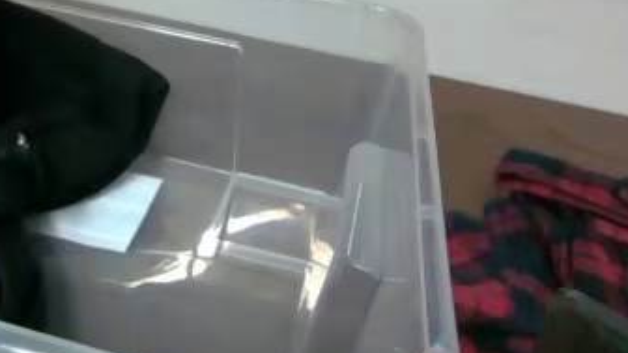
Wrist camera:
Prompt: How far away from the viewer does the white label at 105,213 sit? A rough figure will do.
Response: Maybe 0.34 meters.

Prompt: Which has the lower depth value, pixel 195,23 or pixel 47,118?
Response: Pixel 47,118, I think.

Prompt: Could you check if pixel 42,101 is closer to the camera than 0.2 meters? Yes or no?
Response: No

Prompt: Checking: how far is pixel 105,232 from my camera right now? A rough figure will do.
Response: The depth is 0.33 meters.

Prompt: At what distance from the camera does pixel 516,247 appear? A rough figure will do.
Response: Maybe 0.36 meters.

Prompt: What's the z-distance of pixel 113,301 from the camera? A rough figure will do.
Response: That's 0.30 meters.

Prompt: Compute the norm of the vector from the white label at 105,213 to pixel 42,101. A rough figure will do.
Response: It comes to 0.08 meters.

